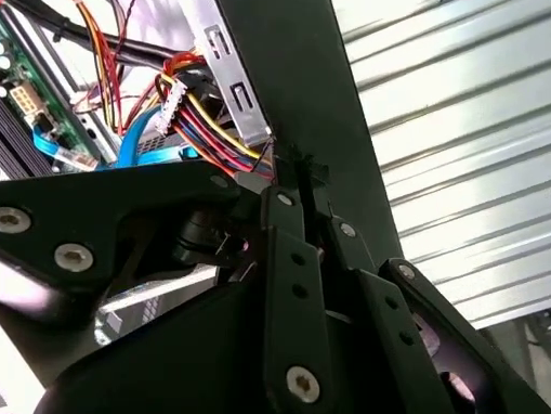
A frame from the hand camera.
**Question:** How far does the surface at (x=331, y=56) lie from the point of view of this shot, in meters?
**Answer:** 0.153 m

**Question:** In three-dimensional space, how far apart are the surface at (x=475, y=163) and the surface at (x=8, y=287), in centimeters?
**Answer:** 39.3 cm

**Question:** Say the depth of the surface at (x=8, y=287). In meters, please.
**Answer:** 0.065 m

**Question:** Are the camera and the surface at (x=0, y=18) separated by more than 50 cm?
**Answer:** No

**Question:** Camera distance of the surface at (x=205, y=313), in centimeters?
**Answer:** 7.7 cm

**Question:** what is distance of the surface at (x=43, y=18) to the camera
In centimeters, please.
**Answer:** 23.4 cm

